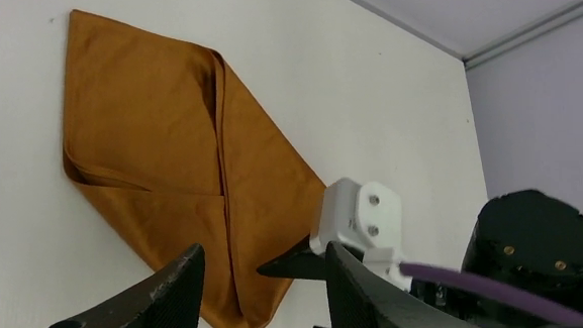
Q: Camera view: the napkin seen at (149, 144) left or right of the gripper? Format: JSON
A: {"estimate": "left"}
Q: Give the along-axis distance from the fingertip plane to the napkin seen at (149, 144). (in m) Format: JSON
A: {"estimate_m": 0.203}
